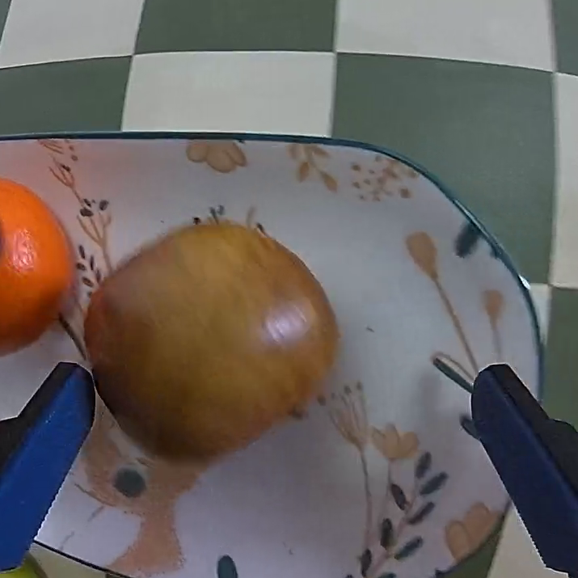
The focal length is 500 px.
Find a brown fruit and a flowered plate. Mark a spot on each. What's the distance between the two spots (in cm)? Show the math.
Brown fruit: pixel (210, 332), depth ≈ 10.7 cm
Flowered plate: pixel (372, 493), depth ≈ 14.8 cm
Offset in the image plane ≈ 8.0 cm
Depth offset = 14.8 - 10.7 = 4.1 cm
Distance = √(offset in the image plane² + depth offset²) = √(8.0² + 4.1²) = 9.0 cm
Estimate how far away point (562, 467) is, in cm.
7.1
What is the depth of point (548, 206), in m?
0.151
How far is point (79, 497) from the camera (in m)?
0.167
